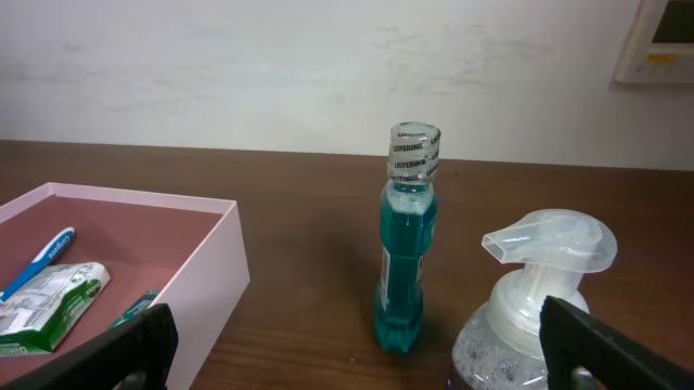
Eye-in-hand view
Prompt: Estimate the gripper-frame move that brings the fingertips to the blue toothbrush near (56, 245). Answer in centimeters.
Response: Left by 27.7 centimeters, down by 11.3 centimeters and forward by 21.0 centimeters.

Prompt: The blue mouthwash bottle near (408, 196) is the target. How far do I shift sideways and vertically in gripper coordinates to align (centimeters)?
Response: Right by 3.9 centimeters and down by 2.0 centimeters.

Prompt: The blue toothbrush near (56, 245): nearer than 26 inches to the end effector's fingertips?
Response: Yes.

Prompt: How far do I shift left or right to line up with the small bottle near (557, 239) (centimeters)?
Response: Right by 8.5 centimeters.

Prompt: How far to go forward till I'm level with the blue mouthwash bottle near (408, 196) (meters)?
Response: 0.125 meters.

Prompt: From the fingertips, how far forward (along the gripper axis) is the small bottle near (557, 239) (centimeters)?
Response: 4.7 centimeters.

